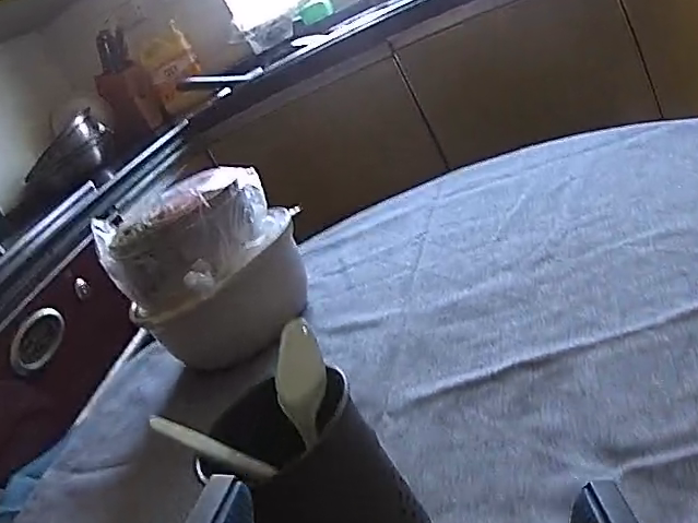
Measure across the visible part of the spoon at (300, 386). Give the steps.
Physical size ≈ 5.7 cm
Endpoints: (300, 317), (300, 434)
Size in the image = 434 - 317 = 117 px
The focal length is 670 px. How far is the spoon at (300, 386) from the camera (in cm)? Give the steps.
Depth = focal length × physical size / size in the image = 670 × 5.7 / 117 = 32.6 cm
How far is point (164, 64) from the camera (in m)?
1.684
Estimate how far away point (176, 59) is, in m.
1.677
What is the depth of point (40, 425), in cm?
70.1
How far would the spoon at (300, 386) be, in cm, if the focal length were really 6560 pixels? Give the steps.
Depth = focal length × physical size / size in the image = 6560 × 5.7 / 117 = 319.6 cm
